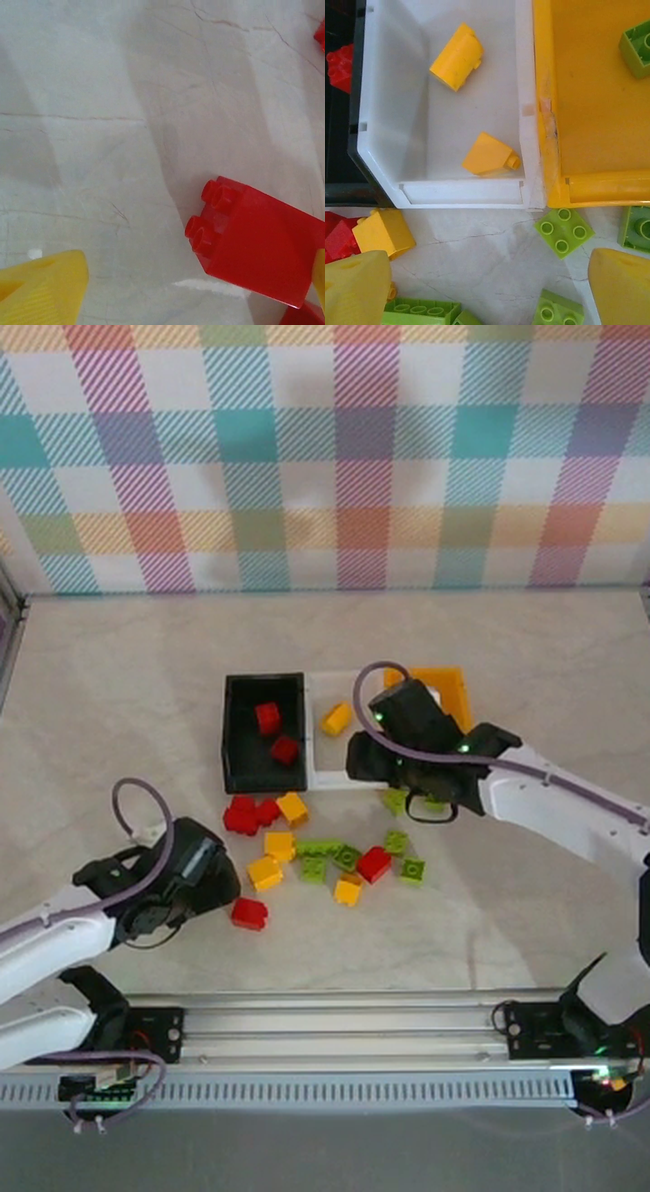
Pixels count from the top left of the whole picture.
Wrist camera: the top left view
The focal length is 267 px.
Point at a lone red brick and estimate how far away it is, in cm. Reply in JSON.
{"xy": [259, 240], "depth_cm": 8.9}
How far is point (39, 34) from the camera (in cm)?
9.9
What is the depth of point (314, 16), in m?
0.121
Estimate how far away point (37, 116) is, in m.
0.100
